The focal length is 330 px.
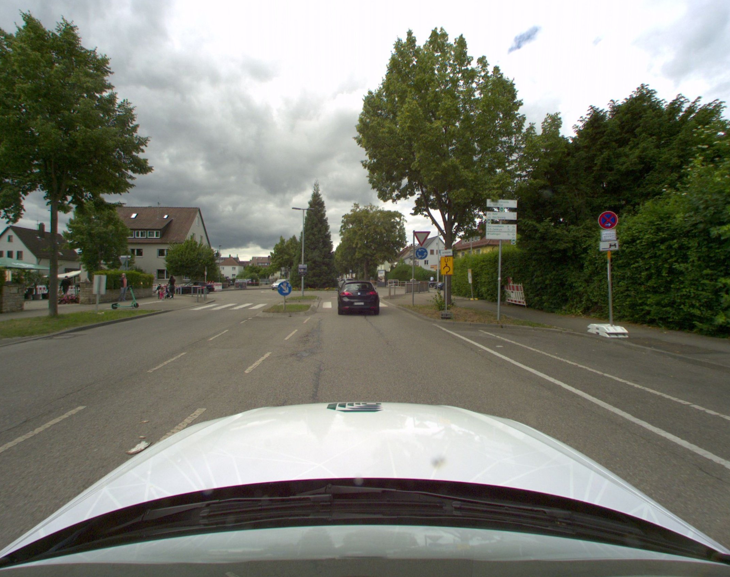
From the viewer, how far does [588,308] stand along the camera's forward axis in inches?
474

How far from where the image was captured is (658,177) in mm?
11229

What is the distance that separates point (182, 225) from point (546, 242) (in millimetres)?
50783

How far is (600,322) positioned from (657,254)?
2472 mm

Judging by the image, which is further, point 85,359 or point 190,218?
point 190,218

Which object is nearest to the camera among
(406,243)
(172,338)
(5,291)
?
(172,338)

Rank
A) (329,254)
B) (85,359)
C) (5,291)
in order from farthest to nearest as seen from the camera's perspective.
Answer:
(329,254), (5,291), (85,359)

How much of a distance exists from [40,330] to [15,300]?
754cm

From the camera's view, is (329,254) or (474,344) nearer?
(474,344)

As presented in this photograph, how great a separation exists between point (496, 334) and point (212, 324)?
345 inches

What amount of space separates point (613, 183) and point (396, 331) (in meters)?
9.63

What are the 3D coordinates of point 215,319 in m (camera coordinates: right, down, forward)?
(-5.68, 1.15, 12.33)

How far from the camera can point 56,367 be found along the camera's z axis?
225 inches

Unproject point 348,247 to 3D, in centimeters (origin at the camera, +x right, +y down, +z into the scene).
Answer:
(-319, -749, 6097)

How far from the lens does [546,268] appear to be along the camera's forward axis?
42.8ft

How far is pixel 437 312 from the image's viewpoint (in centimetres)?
1322

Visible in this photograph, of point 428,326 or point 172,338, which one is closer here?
point 172,338

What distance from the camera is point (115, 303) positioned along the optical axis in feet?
64.8

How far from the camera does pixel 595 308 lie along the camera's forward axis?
11.6 metres

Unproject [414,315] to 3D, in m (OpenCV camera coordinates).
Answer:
(1.89, 1.00, 13.01)

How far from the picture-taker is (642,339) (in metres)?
7.64

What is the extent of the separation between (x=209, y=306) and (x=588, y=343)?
58.1 ft

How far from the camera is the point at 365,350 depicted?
275 inches
